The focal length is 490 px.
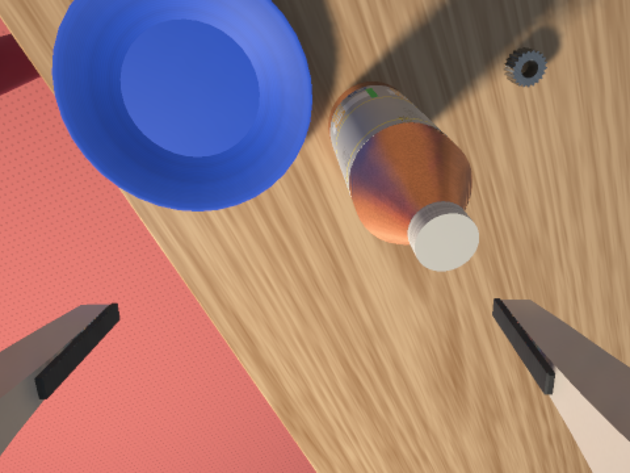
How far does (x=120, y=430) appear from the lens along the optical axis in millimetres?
1837

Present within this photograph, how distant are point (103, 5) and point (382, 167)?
21.6 centimetres

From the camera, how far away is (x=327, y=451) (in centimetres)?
57.0

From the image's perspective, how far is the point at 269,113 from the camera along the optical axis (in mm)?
371

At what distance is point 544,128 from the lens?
402mm

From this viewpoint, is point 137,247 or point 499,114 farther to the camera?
point 137,247

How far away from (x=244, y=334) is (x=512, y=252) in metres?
0.27

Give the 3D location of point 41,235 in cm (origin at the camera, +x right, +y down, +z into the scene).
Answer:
(-78.5, -0.2, 144.4)

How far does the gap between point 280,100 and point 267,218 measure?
0.10 metres

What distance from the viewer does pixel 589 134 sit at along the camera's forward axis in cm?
40.8

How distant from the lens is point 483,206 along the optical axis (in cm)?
43.3

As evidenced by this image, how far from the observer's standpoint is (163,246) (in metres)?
0.43

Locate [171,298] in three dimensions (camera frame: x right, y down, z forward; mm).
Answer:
(-457, 198, 1582)

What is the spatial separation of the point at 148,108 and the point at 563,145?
0.34m

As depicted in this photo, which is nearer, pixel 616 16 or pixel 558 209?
pixel 616 16

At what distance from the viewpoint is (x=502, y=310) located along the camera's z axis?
0.13 m

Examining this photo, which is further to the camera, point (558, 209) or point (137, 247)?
point (137, 247)

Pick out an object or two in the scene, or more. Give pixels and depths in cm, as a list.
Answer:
- bottle [404,175]: 24.3 cm
- gear [532,70]: 37.0 cm
- plate [184,96]: 36.4 cm
